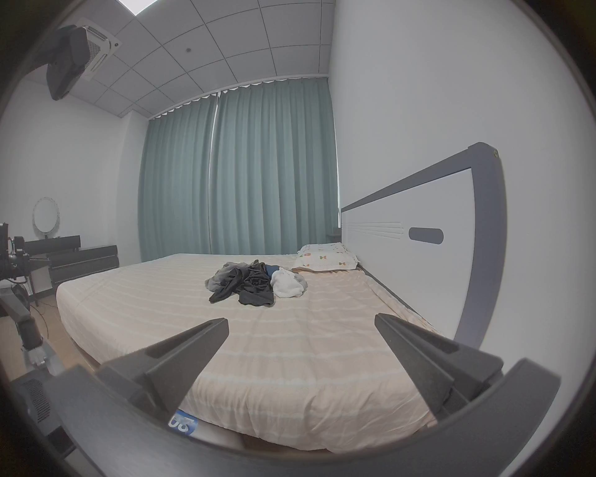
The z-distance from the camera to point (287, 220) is 1957 mm.
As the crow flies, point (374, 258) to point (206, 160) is 2369 mm.
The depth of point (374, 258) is 762 mm.
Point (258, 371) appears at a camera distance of 275 mm.
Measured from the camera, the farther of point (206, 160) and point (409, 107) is point (206, 160).
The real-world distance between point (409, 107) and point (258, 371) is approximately 835 mm.
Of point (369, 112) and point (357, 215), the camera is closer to point (369, 112).
